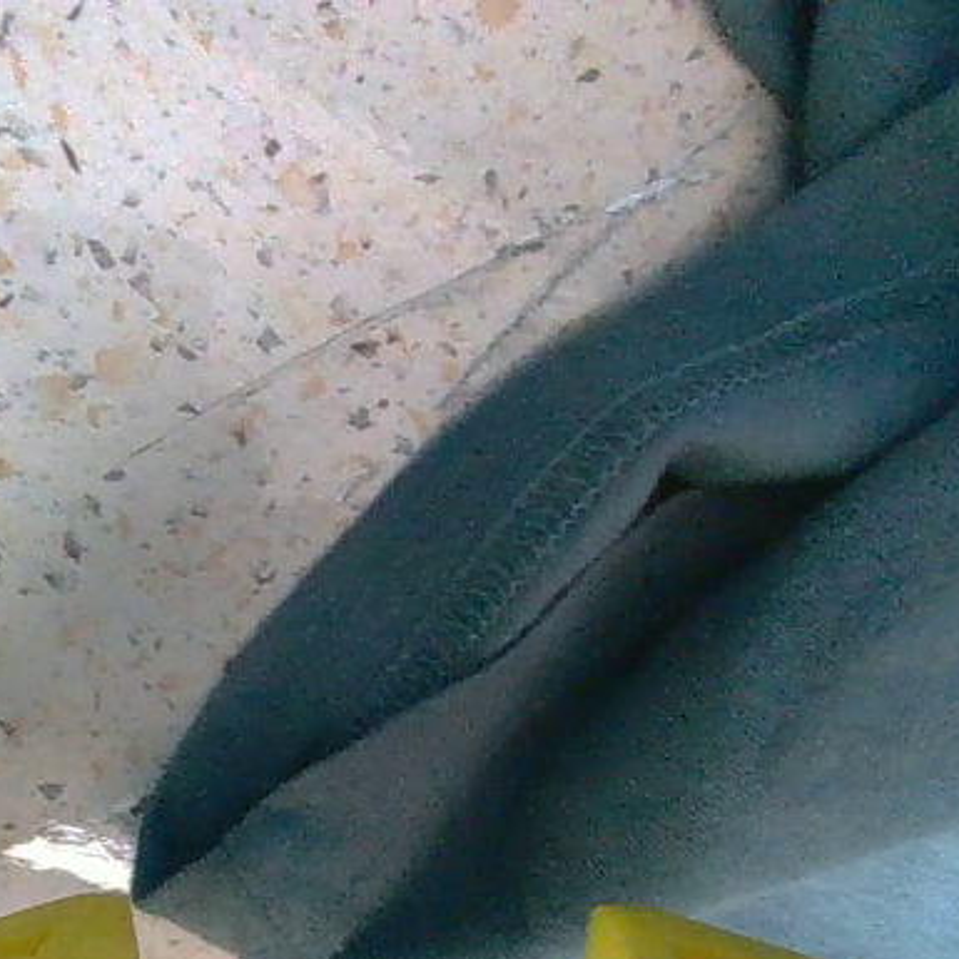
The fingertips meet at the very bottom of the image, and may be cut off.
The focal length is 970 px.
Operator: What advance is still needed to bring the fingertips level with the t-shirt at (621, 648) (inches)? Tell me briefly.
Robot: Around 1.5 inches to go.
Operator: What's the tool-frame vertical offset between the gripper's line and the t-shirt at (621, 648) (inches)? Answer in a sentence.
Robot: Move 0.4 inches up.
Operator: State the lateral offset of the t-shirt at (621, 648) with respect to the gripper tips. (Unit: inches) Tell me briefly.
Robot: 1.3 inches right, more or less.
